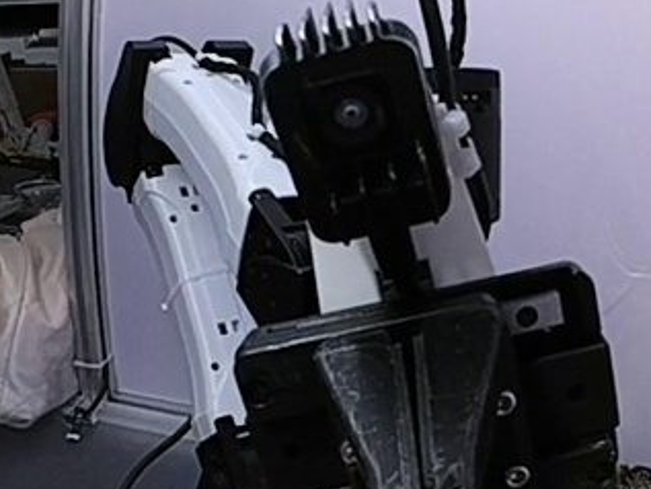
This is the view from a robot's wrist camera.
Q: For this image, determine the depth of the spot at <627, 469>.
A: 606 mm
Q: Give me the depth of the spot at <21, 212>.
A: 1222 mm
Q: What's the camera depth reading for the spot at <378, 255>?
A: 189 mm
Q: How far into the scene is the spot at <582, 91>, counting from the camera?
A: 554 mm
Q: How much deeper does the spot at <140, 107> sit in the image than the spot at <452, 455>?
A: 336 mm
